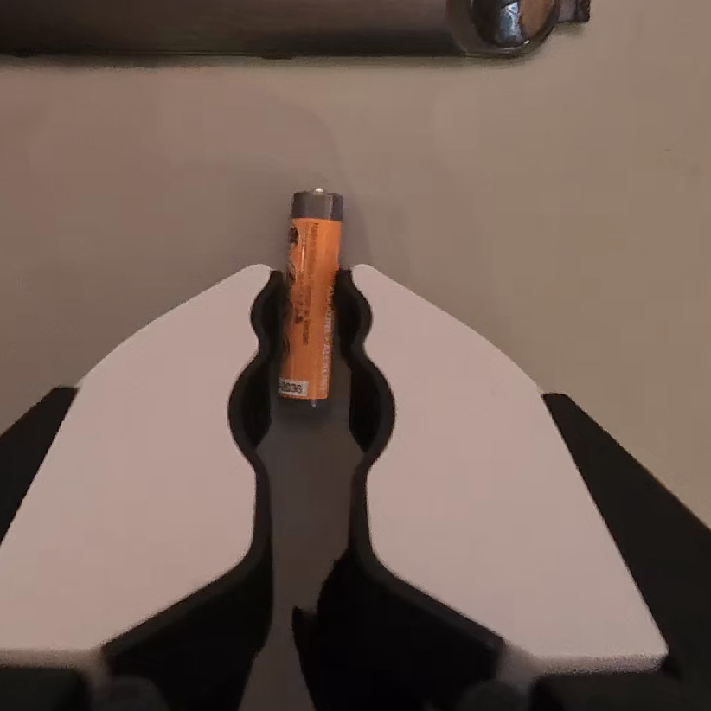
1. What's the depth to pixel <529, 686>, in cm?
6.5 cm
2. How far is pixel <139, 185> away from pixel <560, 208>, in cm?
8.8 cm
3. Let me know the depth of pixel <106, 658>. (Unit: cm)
6.3 cm
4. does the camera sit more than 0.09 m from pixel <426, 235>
Yes
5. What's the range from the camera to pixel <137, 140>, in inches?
5.6 in
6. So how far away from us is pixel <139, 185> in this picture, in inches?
5.7 in
